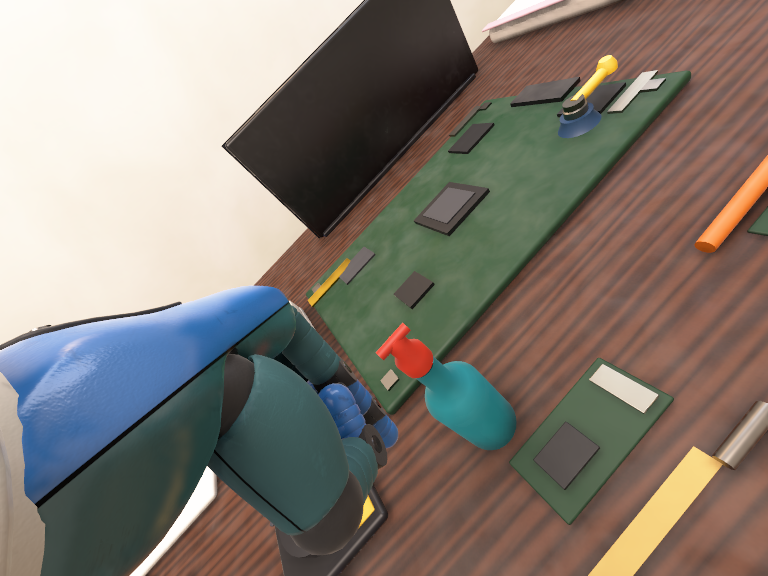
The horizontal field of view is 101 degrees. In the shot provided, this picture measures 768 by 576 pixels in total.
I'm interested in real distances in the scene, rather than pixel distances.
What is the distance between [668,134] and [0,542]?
22.96 inches

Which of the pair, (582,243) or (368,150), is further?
(368,150)

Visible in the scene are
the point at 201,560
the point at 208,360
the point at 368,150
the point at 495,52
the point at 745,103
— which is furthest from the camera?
the point at 495,52

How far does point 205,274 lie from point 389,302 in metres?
0.942

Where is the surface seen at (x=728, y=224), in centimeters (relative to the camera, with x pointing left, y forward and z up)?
(-31.3, 28.7, 5.8)

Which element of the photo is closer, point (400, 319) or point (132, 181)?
point (400, 319)

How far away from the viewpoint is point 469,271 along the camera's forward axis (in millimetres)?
440

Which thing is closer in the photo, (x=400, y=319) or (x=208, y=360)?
(x=208, y=360)

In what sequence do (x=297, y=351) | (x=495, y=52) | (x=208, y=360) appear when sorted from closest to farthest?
1. (x=208, y=360)
2. (x=297, y=351)
3. (x=495, y=52)

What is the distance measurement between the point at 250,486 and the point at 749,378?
1.123 feet

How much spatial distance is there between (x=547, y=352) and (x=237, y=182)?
111.9 cm

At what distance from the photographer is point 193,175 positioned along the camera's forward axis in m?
1.038

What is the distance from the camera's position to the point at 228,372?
3.00 inches

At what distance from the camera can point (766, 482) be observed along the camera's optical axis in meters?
0.204

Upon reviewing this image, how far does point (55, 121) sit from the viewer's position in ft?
2.794

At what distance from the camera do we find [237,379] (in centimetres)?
7.6

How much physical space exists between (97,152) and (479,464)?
1.234 metres

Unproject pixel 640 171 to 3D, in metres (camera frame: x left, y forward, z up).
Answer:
(-0.317, 0.391, 0.144)

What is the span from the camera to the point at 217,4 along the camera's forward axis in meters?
0.914

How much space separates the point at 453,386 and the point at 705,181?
354 mm

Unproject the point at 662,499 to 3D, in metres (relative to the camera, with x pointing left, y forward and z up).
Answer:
(-0.197, 0.224, -0.150)

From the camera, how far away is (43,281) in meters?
0.961

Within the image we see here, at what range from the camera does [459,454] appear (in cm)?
32.4
